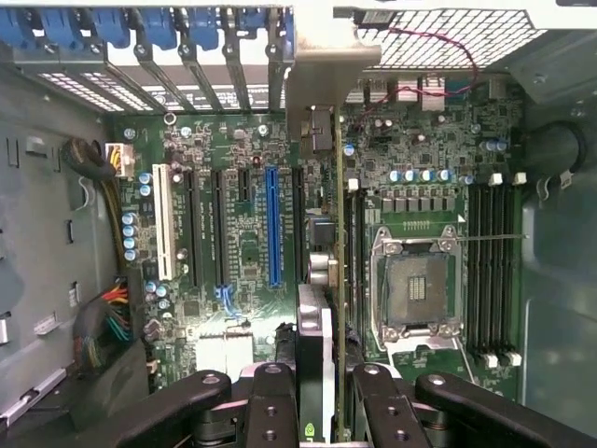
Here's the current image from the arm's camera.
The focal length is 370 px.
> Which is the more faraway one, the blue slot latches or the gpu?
the blue slot latches
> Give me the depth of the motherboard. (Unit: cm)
around 28.6 cm
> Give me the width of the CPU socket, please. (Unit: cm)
around 7.6 cm
